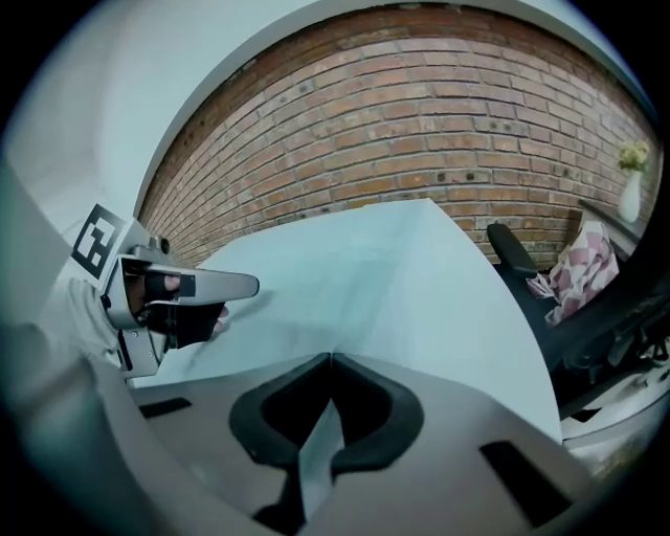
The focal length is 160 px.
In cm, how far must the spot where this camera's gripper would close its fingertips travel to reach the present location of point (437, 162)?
62.2

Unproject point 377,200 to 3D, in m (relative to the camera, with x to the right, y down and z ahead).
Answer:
(0.159, -0.275, 0.545)

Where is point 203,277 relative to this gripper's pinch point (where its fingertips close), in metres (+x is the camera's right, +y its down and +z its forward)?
(-0.100, -0.050, 0.002)

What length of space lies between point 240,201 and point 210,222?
341mm

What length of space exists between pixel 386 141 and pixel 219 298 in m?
0.60

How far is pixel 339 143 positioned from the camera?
0.45m

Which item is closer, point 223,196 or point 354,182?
point 354,182

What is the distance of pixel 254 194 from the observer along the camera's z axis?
648 millimetres

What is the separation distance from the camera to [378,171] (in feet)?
1.57

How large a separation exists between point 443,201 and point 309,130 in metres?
0.54

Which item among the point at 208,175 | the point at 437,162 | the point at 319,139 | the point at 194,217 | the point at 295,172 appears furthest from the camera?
the point at 194,217

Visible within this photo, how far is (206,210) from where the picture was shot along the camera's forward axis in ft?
2.56

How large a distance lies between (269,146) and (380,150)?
42.5 centimetres

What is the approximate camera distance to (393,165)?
17.95 inches

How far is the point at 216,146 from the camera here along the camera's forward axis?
523 mm

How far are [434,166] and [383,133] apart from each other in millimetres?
201

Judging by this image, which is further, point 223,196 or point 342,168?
point 223,196

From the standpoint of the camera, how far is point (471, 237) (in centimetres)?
50.9

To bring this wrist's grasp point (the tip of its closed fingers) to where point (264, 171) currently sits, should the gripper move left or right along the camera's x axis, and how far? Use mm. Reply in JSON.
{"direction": "left", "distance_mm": 290}

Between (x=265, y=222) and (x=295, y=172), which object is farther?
(x=265, y=222)

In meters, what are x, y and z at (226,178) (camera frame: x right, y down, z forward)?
(-0.532, -0.476, 0.623)

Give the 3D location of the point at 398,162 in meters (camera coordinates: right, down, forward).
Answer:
(0.214, -0.375, 0.445)

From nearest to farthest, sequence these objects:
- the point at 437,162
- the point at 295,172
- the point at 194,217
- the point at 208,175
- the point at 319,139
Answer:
the point at 437,162, the point at 319,139, the point at 295,172, the point at 208,175, the point at 194,217

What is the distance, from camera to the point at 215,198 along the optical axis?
71.2 cm

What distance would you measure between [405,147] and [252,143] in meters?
0.59

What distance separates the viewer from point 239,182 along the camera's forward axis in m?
0.63
